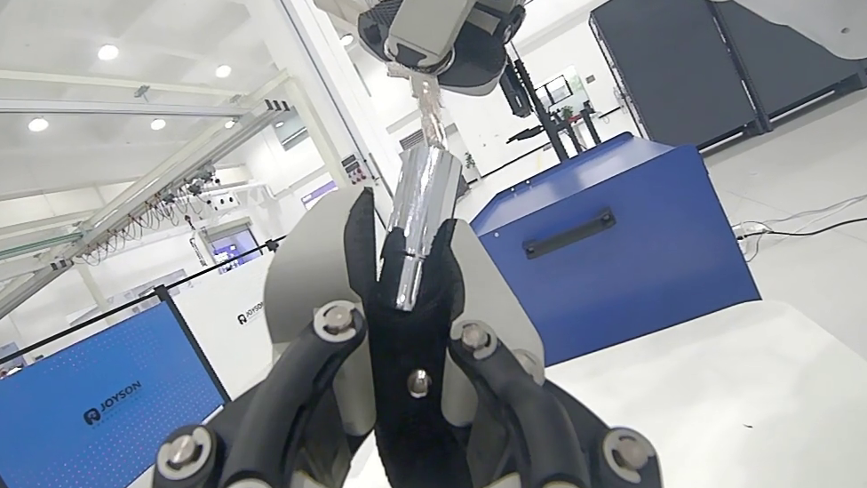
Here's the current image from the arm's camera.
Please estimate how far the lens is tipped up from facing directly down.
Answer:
~83 degrees.
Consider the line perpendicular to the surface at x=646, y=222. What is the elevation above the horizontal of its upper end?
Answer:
~2 degrees.
